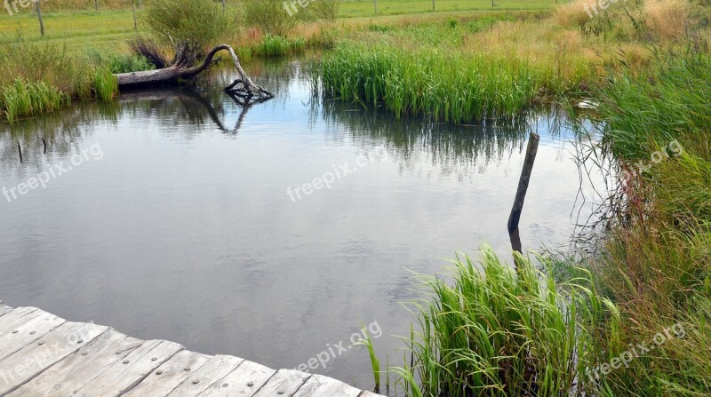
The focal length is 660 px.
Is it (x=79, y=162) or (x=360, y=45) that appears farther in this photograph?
(x=360, y=45)

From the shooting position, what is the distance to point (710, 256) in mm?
4363

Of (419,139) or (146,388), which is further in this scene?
(419,139)

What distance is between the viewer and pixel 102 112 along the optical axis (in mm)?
15320

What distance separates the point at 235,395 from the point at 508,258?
4278 mm

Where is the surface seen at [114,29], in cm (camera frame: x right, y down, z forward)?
(-1041, -729, 2861)

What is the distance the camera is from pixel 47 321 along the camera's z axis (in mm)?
4719

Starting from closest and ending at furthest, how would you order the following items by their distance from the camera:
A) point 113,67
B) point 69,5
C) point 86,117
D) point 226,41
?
point 86,117 → point 113,67 → point 226,41 → point 69,5

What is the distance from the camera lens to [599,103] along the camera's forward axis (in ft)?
27.3

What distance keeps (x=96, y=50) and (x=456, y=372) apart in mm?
16928

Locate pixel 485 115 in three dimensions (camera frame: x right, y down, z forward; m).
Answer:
(2.66, -1.71, 13.56)

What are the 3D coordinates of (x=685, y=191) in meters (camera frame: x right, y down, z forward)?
(2.92, -0.06, 5.86)

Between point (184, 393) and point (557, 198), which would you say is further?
point (557, 198)

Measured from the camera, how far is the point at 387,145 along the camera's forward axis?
41.2 feet

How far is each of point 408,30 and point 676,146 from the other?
64.9ft

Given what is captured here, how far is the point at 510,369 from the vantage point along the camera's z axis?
175 inches

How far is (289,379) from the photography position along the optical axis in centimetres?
399

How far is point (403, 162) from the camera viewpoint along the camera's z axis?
11.4 m

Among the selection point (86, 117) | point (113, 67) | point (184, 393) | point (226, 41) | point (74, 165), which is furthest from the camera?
point (226, 41)

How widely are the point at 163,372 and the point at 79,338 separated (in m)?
0.79

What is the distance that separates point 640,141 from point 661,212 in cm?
185

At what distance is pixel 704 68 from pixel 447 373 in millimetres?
5245

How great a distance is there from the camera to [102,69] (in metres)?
16.8
